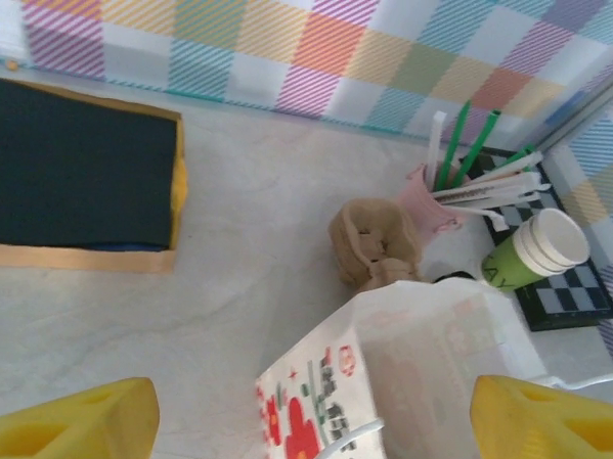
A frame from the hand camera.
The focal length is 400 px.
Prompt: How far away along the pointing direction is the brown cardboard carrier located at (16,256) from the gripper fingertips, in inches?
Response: 11.0

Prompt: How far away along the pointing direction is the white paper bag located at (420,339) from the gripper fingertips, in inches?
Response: 8.2

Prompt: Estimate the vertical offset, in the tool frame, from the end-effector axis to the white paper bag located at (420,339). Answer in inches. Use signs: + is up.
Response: -6.0

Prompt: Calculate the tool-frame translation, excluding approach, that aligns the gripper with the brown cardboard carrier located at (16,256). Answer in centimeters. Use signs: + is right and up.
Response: -28.9, -10.8

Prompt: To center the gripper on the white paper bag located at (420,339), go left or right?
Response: right

